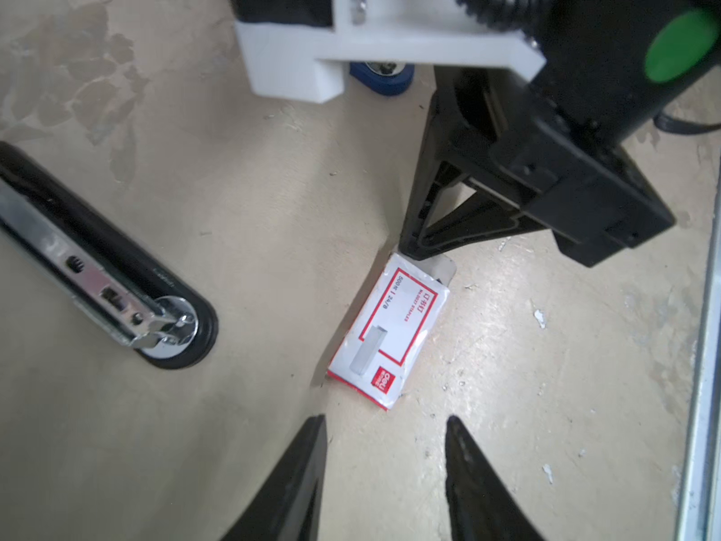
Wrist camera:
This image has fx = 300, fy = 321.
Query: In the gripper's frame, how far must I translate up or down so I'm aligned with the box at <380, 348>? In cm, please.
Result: down by 2.3 centimetres
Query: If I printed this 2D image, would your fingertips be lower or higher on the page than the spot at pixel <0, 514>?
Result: higher
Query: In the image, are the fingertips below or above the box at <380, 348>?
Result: below
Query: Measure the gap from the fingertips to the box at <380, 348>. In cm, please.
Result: 6.8 centimetres
